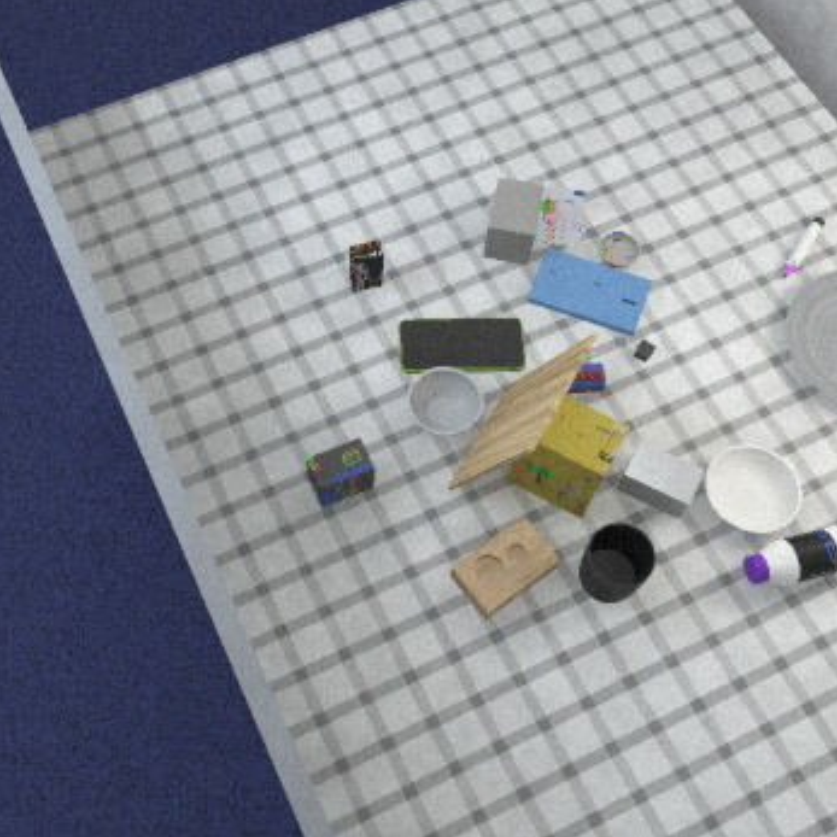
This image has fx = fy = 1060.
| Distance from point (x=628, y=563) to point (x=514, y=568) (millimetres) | 126 |
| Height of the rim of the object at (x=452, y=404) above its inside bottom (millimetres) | 26 |
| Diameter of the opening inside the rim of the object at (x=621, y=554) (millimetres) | 64 |
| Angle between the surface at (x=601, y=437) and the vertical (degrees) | 90 |
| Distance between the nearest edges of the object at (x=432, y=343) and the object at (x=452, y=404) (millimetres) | 17 |
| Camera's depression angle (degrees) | 63 |
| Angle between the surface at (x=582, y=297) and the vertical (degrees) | 90 |
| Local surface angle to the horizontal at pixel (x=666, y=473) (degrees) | 0 |
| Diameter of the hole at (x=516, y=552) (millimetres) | 21 |
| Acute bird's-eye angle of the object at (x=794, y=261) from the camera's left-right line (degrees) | 57 |
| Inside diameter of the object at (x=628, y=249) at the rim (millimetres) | 45 |
